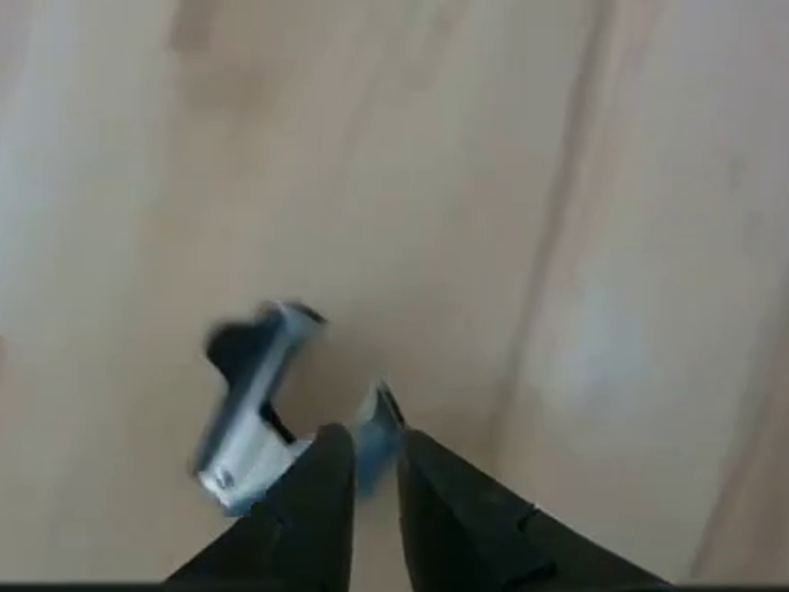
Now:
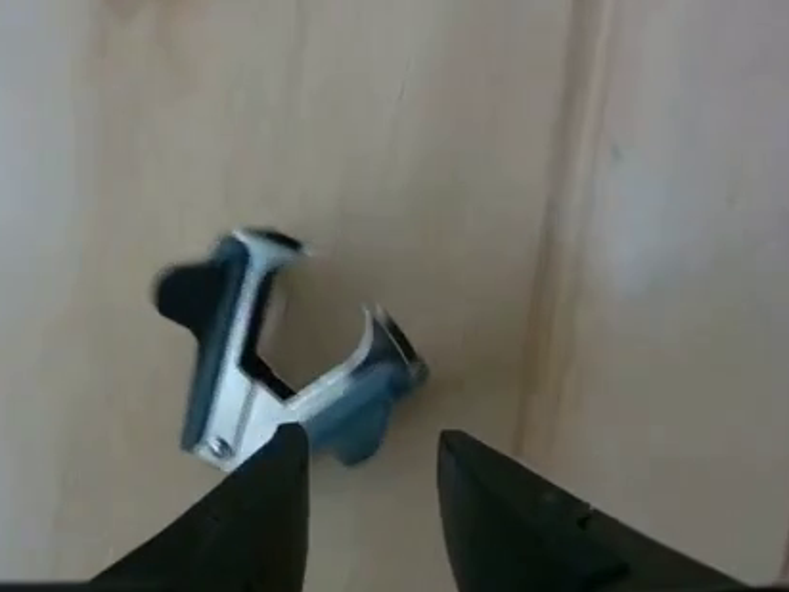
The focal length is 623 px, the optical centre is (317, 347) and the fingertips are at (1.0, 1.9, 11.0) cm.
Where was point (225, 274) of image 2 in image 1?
[263, 336]
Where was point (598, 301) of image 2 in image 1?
[549, 411]
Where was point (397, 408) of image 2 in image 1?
[386, 461]
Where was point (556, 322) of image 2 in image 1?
[512, 423]
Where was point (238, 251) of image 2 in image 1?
[277, 320]
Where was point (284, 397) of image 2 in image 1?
[288, 442]
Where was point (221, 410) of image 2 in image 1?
[232, 447]
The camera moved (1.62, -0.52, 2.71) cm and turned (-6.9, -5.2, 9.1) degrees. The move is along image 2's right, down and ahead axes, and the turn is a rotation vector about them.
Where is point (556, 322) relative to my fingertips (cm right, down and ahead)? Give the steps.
In image 1: (512, 423)
Lens distortion: small
Corrected for the turn = (512, 423) rotated by (6.9, 5.2, -9.1) degrees = (579, 312)
Shift in x = 579 - 556 = 23 px
Pixels from centre = 579 - 317 = 262 px
Depth = (focal length * move right - pixels from centre * move ahead) / shift = (623 * 1.62 - 262 * 2.71) / 23 = (1009.26 - 710.02) / 23 = 299.24 / 23 = 13.0 cm
Right of the camera = (x - centre x) * depth / focal length = (556 - 317) * 13.0 / 623 = 5.0 cm
Down from the camera = (y - centre y) * depth / focal length = (322 - 347) * 13.0 / 623 = -0.5 cm
From the fingertips = (right, down, depth) - fingertips = (5.0, -0.5, 13.0) - (1.0, 1.9, 11.0) = (4.0, -2.4, 2.0) cm
Between the fingers? no
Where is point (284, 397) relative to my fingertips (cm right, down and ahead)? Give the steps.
In image 1: (288, 442)
Lens distortion: small
Corrected for the turn = (288, 442) rotated by (6.9, 5.2, -9.1) degrees = (354, 365)
Shift in x = 354 - 284 = 70 px
Pixels from centre = 354 - 317 = 37 px
Depth = (focal length * move right - pixels from centre * move ahead) / shift = (623 * 1.62 - 37 * 2.71) / 70 = (1009.26 - 100.27) / 70 = 908.99 / 70 = 13.0 cm
Right of the camera = (x - centre x) * depth / focal length = (284 - 317) * 13.0 / 623 = -0.7 cm
Down from the camera = (y - centre y) * depth / focal length = (397 - 347) * 13.0 / 623 = 1.0 cm
From the fingertips = (right, down, depth) - fingertips = (-0.7, 1.0, 13.0) - (1.0, 1.9, 11.0) = (-1.7, -0.9, 2.0) cm
Between the fingers? no
